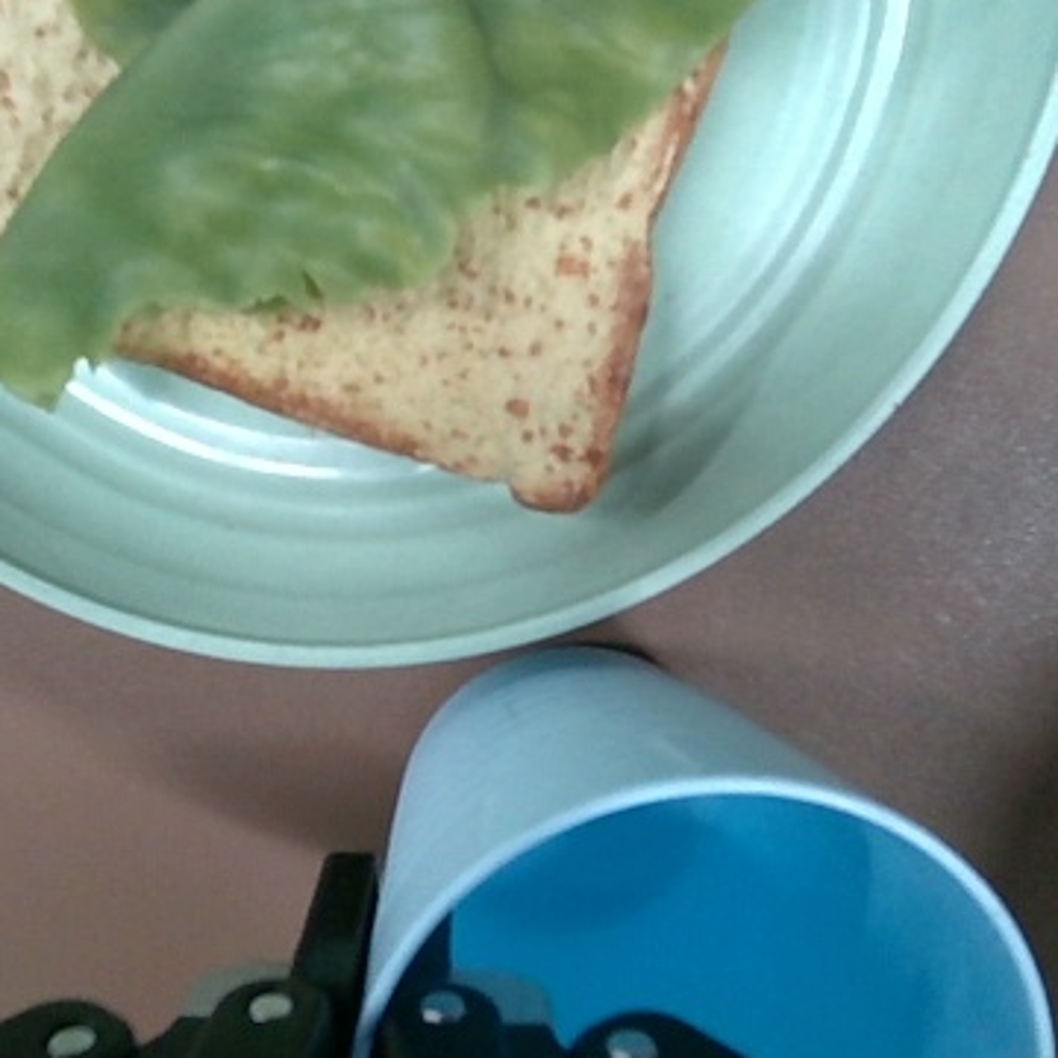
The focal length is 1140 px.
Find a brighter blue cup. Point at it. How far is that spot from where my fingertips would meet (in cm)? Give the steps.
Where the fingertips would meet: at (384, 963), depth ≈ 16.4 cm
Brighter blue cup: at (633, 850), depth ≈ 20.5 cm
Forward = object depth − fingertip depth = 20.5 − 16.4 = 4.1 cm
Right of the fingertips ≈ 4.2 cm
Down from the fingertips ≈ -0.5 cm
Distance = √(forward² + right² + down²) = √(4.1² + 4.2² + (-0.5)²) = 5.9 cm
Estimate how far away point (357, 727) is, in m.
0.200
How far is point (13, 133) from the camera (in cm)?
15.1
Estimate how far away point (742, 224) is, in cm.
16.8
